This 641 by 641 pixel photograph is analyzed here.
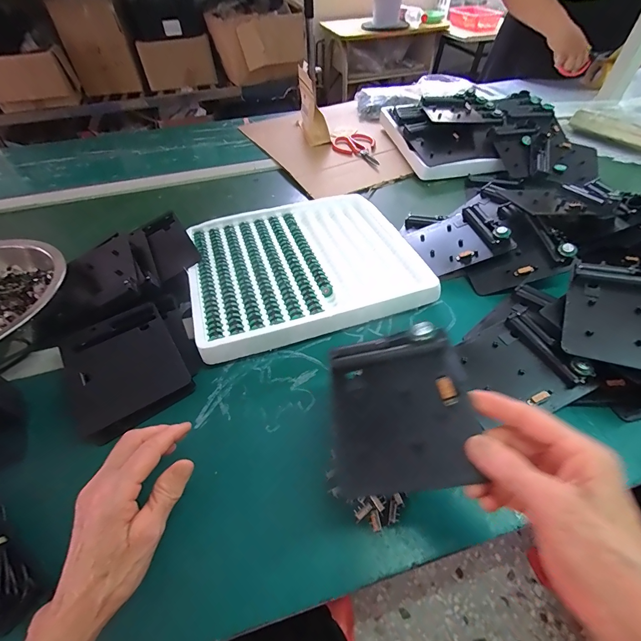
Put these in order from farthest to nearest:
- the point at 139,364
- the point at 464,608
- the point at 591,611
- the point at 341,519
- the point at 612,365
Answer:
the point at 464,608 → the point at 139,364 → the point at 612,365 → the point at 341,519 → the point at 591,611

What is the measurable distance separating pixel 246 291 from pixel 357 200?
29.4 centimetres

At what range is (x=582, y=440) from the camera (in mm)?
202

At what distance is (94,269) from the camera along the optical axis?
48.5 centimetres

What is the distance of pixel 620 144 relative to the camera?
780 millimetres

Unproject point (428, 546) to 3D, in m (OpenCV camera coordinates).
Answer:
(0.091, 0.192, 0.284)

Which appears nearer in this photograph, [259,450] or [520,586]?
[259,450]

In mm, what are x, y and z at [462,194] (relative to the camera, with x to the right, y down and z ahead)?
(291, -258, 682)

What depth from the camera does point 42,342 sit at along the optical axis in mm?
425

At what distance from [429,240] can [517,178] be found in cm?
31.0

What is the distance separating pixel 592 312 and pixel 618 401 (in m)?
0.097

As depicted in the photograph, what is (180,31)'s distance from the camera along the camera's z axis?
164.7 cm

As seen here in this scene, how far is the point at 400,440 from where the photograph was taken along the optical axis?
0.832 feet

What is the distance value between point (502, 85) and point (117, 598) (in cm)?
152.9

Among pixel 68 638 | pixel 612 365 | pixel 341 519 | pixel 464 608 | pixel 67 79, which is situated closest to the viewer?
pixel 68 638

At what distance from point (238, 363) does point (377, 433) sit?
21.0 cm

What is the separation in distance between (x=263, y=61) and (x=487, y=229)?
166.0 centimetres

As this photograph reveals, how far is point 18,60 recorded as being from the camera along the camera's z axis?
1485 mm

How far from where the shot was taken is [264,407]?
1.211ft

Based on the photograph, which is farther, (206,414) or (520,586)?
(520,586)

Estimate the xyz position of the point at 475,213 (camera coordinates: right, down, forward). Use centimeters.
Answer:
(23.9, -16.6, 51.7)

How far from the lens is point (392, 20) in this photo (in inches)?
74.18

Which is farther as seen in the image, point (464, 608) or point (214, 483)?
point (464, 608)
